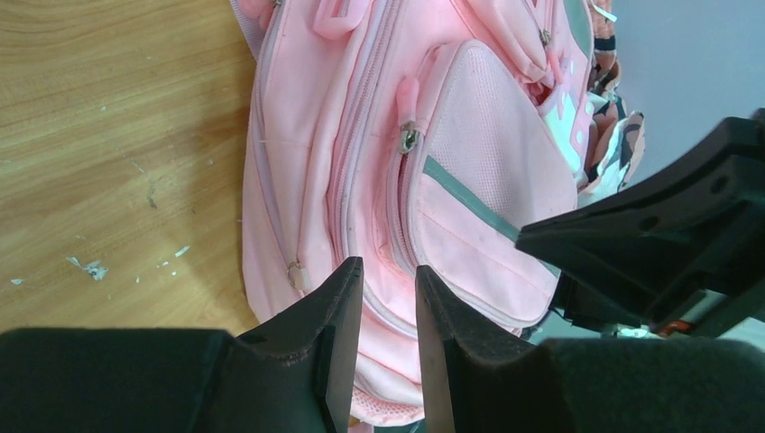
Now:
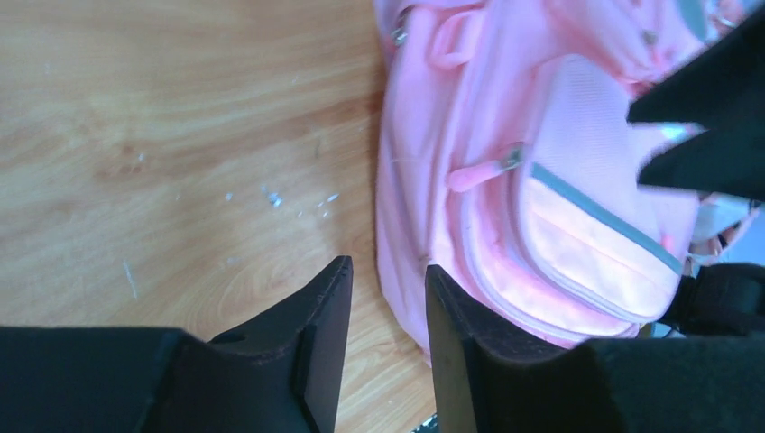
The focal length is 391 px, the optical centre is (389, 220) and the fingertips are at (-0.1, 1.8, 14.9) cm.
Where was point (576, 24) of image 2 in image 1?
[478, 6]
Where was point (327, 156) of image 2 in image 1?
[167, 202]
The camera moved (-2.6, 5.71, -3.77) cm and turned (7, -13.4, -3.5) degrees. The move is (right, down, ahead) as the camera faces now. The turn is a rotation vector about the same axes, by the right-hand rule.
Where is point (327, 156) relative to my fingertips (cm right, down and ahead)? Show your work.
In image 1: (167, 202)
Lens distortion: small
Corrected for the turn = (167, 202) rotated by (-7, 13.4, 3.5) degrees = (275, 240)
Parallax in y = 240 - 156 = 84 px
Pixels from centre = 240 - 220 = 20 px
Depth = (focal length × move down - pixels from centre × move ahead) / parallax = (391 × 5.71 - 20 × (-3.77)) / 84 = (2232.61 - (-75.4)) / 84 = 2308.01 / 84 = 27.5 cm
Right of the camera = (x - centre x) × depth / focal length = (327 - 389) × 27.5 / 391 = -4.4 cm
Down from the camera = (y - centre y) × depth / focal length = (156 - 220) × 27.5 / 391 = -4.5 cm
From the fingertips = (right, down, depth) - fingertips = (-4.4, -4.5, 27.5) - (-0.1, 1.8, 14.9) = (-4.3, -6.3, 12.6) cm
If I closed now, would that point be between the fingertips? no
